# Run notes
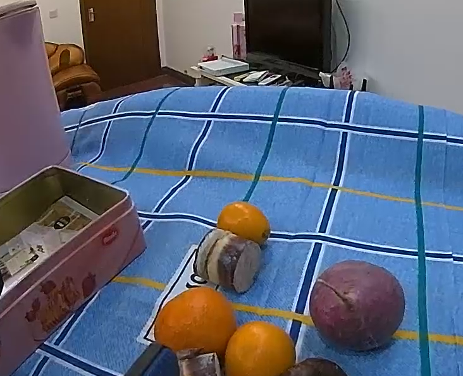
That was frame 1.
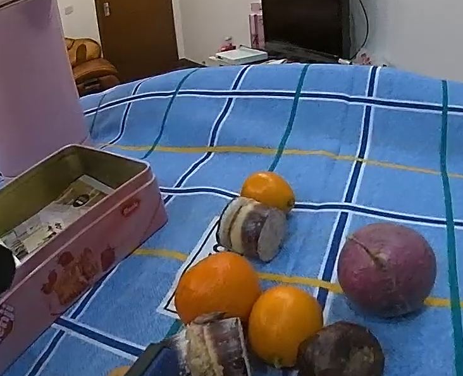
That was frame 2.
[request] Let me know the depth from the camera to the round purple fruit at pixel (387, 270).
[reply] About 0.166 m
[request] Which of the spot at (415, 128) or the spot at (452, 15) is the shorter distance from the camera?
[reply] The spot at (415, 128)
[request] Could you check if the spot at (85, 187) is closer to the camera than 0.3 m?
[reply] No
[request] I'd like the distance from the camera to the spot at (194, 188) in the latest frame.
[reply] About 0.340 m
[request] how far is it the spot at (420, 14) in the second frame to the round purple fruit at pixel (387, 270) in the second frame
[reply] About 1.571 m
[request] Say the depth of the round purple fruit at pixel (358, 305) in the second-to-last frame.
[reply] About 0.174 m
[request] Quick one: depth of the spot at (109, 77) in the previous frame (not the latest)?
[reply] About 4.218 m
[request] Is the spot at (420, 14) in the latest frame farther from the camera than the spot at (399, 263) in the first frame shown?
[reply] Yes
